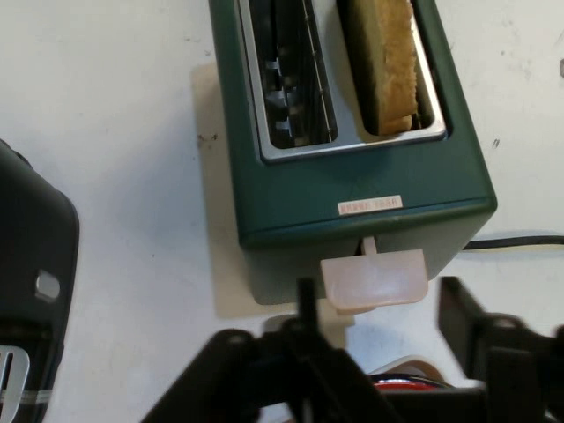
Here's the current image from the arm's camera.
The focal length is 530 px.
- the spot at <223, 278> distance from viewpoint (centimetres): 41.8
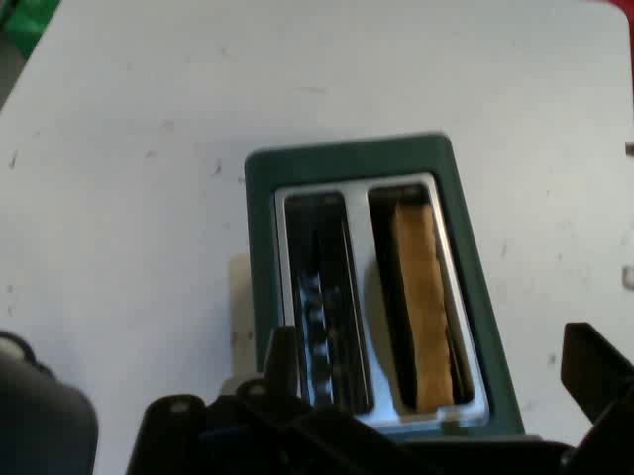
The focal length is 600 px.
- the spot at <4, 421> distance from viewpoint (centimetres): 32.8
